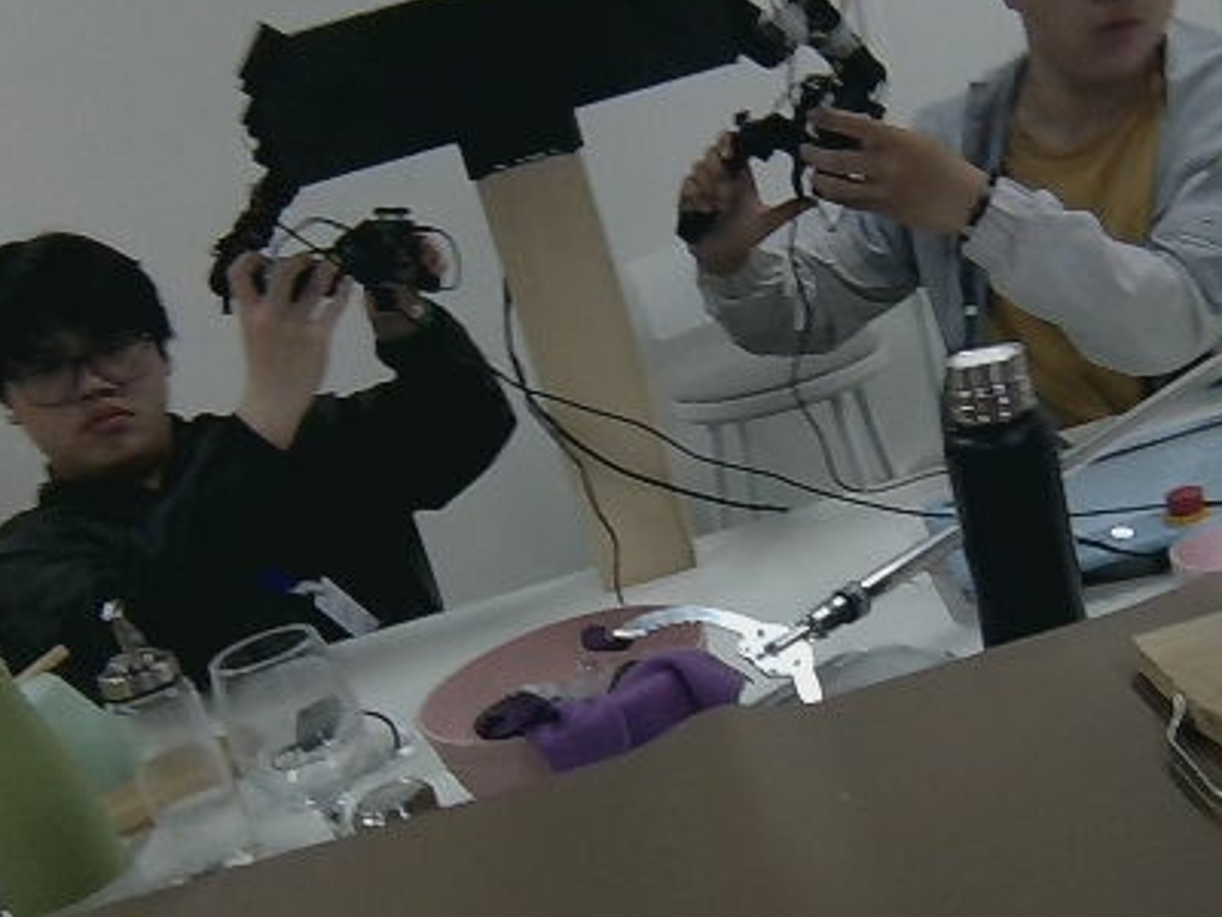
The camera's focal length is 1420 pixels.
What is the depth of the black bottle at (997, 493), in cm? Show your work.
Real span ≈ 5.8 cm
Endpoints: (957, 502), (1062, 481)
Span in the image = √((1062 − 957)² + (502 − 481)²) = 107 px
Depth = focal length × real span ÷ span in the image = 1420 × 5.8 ÷ 107 = 77.0 cm
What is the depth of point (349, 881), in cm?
64.2
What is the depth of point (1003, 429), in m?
0.770
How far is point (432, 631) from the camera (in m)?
1.116
